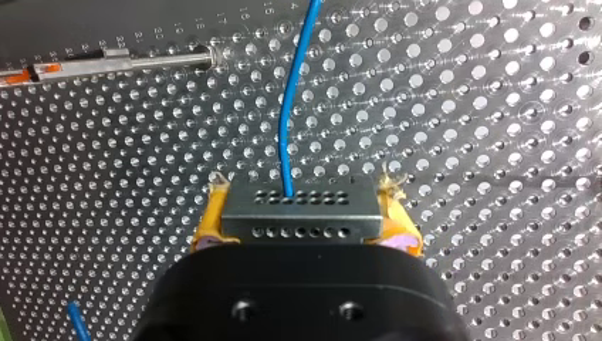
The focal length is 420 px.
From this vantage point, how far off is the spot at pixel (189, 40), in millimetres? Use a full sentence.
The spot at pixel (189, 40) lies at roughly 342 millimetres from the camera.
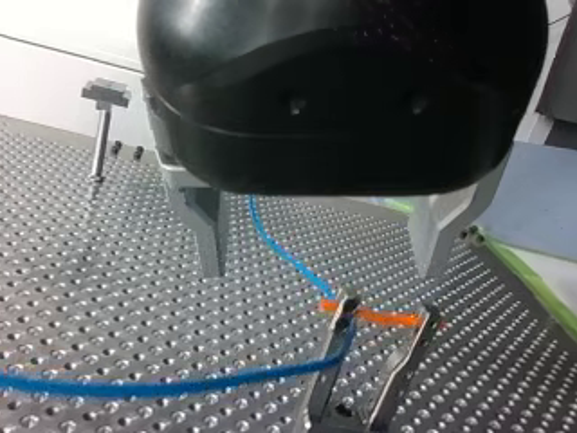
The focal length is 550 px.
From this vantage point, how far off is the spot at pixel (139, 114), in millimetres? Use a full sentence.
The spot at pixel (139, 114) lies at roughly 1182 millimetres from the camera.
